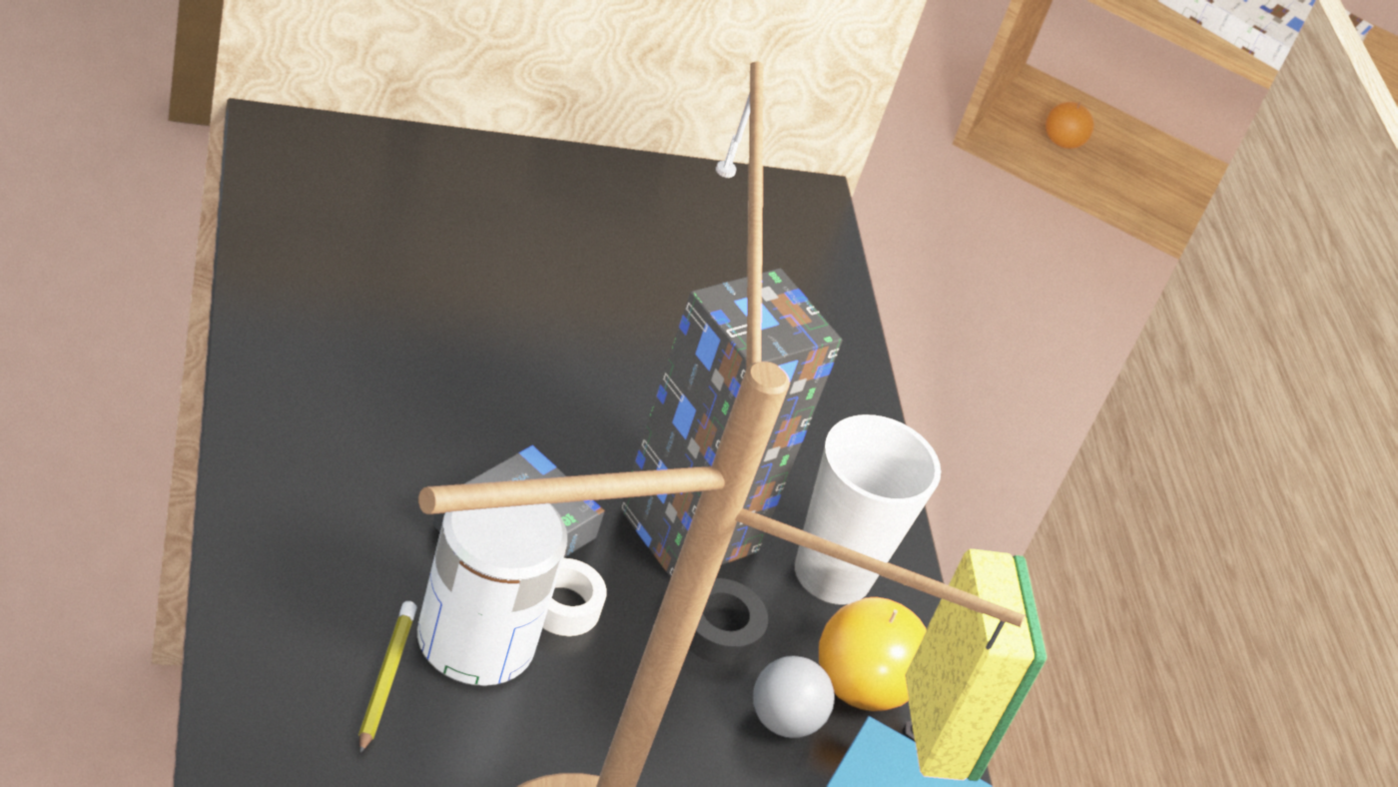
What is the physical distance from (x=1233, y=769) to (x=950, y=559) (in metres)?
0.796

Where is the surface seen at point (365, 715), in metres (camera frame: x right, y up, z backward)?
(-0.198, -0.191, -1.277)

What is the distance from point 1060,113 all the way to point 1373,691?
5.500 ft

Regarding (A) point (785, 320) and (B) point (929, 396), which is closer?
(A) point (785, 320)

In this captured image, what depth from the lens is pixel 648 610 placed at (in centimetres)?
139.6

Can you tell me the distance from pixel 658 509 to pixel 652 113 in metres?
0.427

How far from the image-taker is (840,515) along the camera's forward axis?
4.521 feet

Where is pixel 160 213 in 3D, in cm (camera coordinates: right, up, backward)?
(-65.3, 21.8, -260.6)

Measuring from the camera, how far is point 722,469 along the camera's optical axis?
0.993m

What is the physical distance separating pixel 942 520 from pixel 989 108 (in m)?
0.841

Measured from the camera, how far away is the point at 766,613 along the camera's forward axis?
1.393m

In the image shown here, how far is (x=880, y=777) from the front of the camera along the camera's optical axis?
130.0cm

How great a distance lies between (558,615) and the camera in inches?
53.22

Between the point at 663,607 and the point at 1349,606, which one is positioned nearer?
the point at 663,607

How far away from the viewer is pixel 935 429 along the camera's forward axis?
105.07 inches

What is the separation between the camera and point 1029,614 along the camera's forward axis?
40.12 inches
